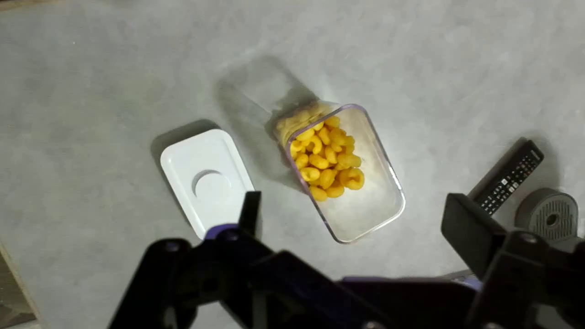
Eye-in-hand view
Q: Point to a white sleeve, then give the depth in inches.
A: not in view
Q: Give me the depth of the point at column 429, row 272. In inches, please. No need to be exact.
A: 25
